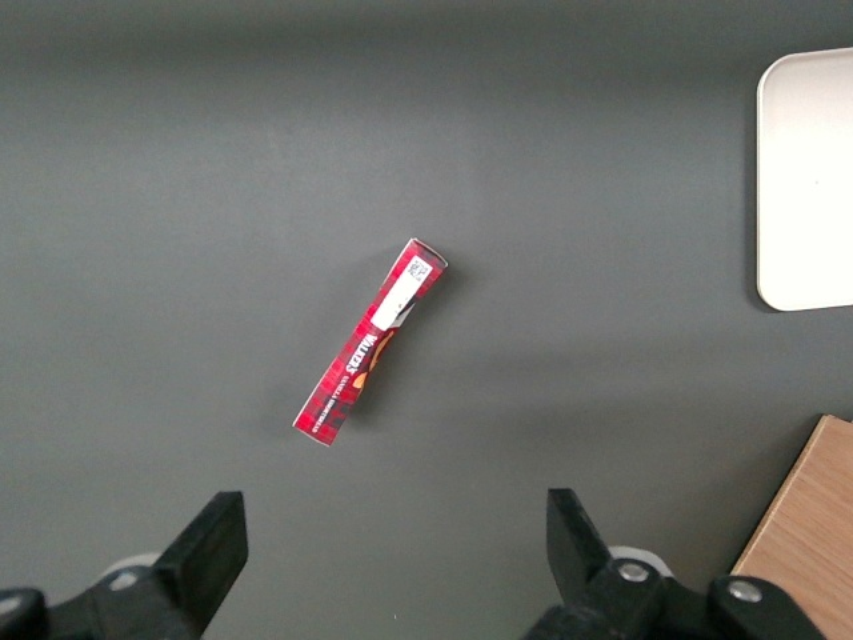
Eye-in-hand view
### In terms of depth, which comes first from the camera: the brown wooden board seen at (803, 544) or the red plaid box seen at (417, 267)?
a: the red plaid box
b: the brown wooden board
a: the red plaid box

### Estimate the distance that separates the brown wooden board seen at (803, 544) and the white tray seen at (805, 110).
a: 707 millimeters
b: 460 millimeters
b: 460 millimeters

